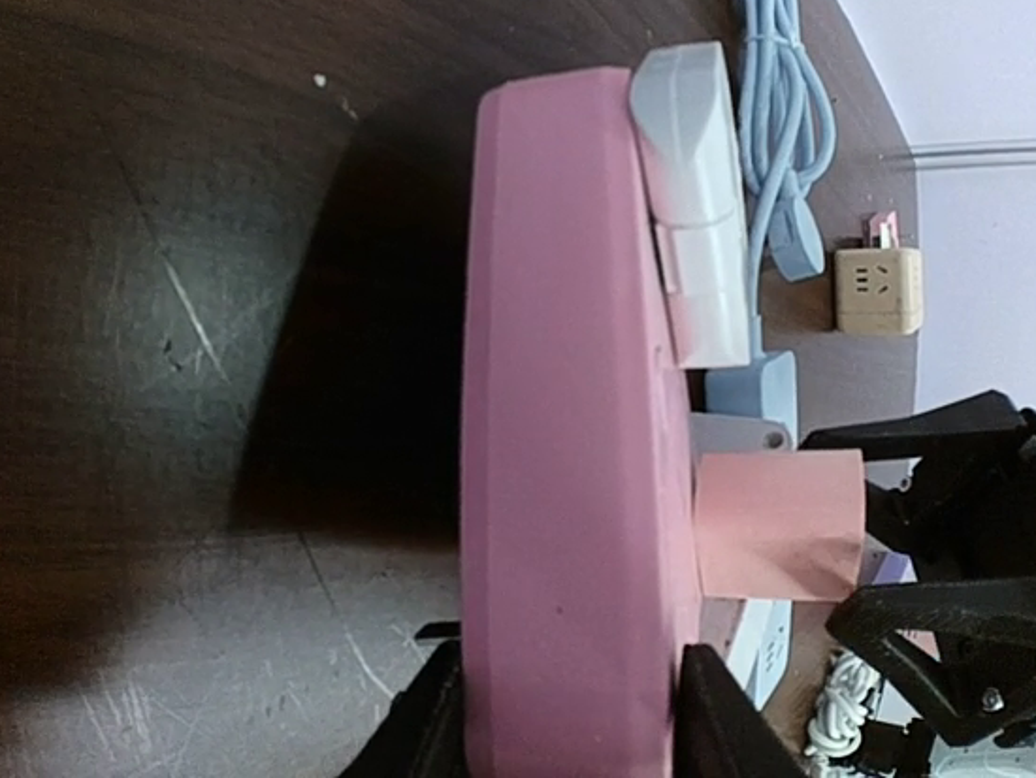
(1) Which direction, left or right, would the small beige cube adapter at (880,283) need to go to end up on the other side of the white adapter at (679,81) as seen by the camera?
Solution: Left.
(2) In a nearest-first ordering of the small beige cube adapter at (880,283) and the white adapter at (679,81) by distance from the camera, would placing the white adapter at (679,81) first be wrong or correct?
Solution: Correct.
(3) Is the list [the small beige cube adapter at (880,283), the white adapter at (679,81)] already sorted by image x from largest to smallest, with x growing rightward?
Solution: Yes.
